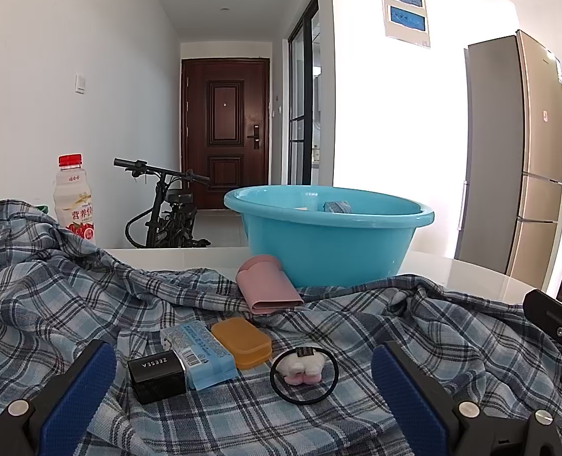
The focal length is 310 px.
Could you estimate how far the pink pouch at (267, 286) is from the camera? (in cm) 33.0 cm.
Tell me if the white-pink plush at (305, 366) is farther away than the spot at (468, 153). No.
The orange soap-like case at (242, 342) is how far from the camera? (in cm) 26.2 cm.
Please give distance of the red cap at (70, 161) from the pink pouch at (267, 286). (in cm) 36.2 cm.
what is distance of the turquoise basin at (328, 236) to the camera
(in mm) 336 mm.
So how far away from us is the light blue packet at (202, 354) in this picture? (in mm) 233 mm.
